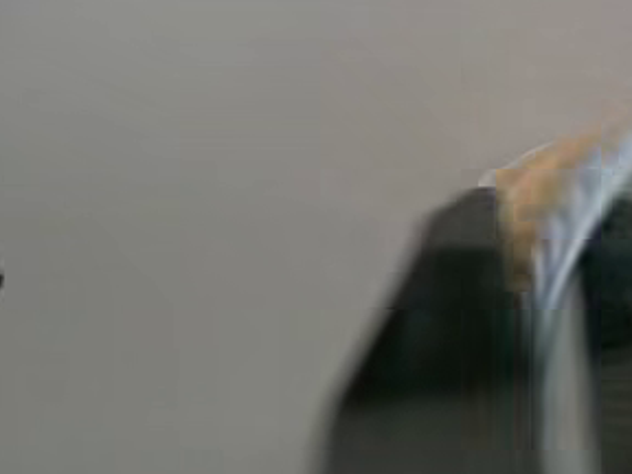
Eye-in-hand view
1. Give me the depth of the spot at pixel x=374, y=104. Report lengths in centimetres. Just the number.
16.5
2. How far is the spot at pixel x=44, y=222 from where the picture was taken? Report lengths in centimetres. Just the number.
16.7
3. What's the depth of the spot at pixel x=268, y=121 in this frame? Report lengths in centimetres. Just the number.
16.5
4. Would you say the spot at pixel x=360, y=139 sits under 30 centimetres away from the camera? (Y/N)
Y
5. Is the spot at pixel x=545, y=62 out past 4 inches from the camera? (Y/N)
Y
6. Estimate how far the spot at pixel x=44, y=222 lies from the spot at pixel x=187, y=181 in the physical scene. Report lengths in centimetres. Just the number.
2.6
